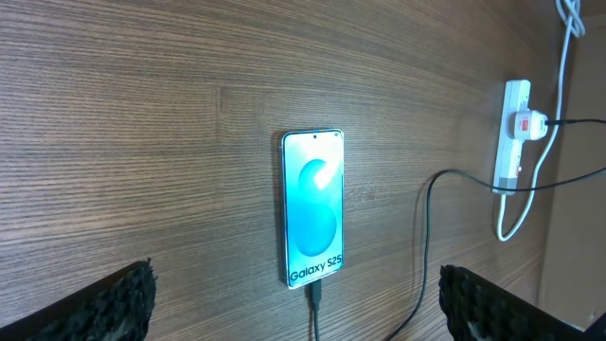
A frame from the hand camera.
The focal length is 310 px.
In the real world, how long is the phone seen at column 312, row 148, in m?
around 0.144m
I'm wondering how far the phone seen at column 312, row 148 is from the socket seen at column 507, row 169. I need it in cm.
About 44.8cm apart.
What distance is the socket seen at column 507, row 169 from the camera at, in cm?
Depth: 54.6cm.
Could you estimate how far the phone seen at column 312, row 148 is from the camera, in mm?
The phone seen at column 312, row 148 sits about 278mm away.
